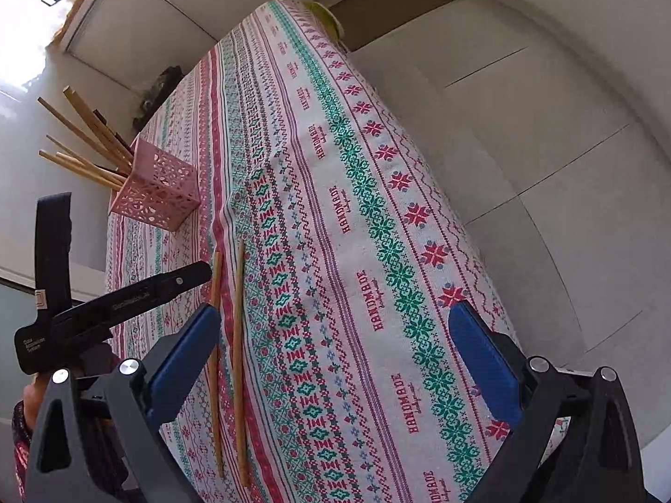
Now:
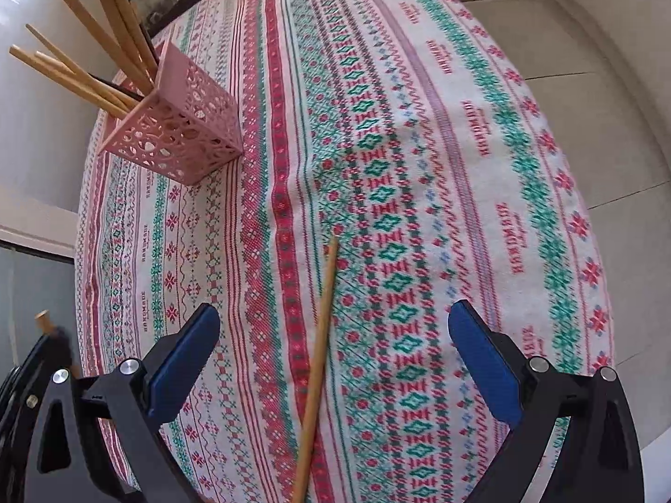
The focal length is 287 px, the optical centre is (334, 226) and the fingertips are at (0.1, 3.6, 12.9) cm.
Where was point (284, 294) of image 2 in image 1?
[221, 285]
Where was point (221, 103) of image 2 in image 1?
[183, 172]
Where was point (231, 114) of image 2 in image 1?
[192, 178]
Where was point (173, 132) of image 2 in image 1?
[151, 195]
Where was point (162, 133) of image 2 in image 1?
[145, 197]
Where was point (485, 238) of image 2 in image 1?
[322, 214]
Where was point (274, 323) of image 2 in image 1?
[217, 305]
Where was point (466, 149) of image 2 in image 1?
[310, 158]
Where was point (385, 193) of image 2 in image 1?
[266, 204]
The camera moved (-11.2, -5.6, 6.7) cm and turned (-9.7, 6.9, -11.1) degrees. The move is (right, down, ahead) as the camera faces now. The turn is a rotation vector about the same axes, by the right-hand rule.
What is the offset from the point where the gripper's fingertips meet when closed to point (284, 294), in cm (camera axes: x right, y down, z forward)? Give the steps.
Match in image 1: (221, 285)
Lens distortion: too large to triangulate
Depth by eye ≈ 18.0 cm
Right of the camera = (x − centre x) × depth / focal length = (284 − 334) × 18.0 / 287 = -3.1 cm
Down from the camera = (y − centre y) × depth / focal length = (294 − 226) × 18.0 / 287 = 4.3 cm
From the fingertips = (right, down, depth) − fingertips = (-3.1, 4.3, 18.0) − (0.1, 3.6, 12.9) = (-3.2, 0.7, 5.1) cm
Would closing now pinch that exact spot? no
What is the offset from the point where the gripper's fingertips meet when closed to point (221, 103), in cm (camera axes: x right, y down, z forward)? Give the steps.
Match in image 1: (183, 172)
Lens distortion: too large to triangulate
Depth by eye ≈ 21.2 cm
Right of the camera ≈ -9.5 cm
Down from the camera ≈ -10.3 cm
From the fingertips = (right, down, depth) − fingertips = (-9.5, -10.3, 21.2) − (0.1, 3.6, 12.9) = (-9.6, -13.9, 8.3) cm
Would closing now pinch that exact spot? no
